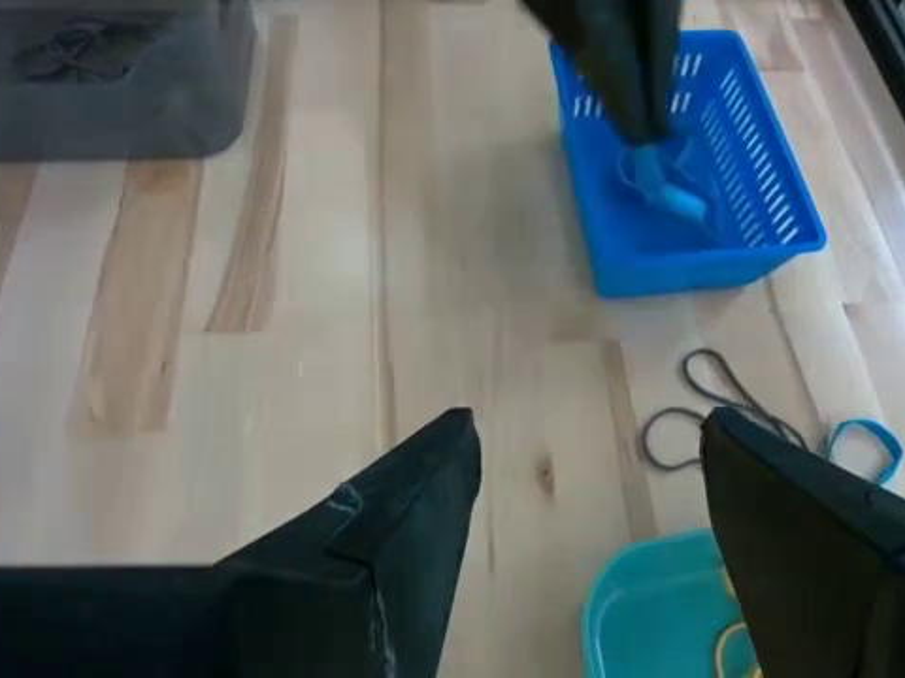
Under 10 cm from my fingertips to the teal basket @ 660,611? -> No.
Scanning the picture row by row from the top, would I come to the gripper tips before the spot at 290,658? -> Yes.
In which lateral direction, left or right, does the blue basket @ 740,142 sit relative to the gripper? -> right
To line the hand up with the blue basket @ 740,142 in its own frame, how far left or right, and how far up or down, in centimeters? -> 10.2 to the right, 3.6 up
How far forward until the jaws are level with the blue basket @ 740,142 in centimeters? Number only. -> 26.9
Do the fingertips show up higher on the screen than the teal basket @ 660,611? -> Yes.
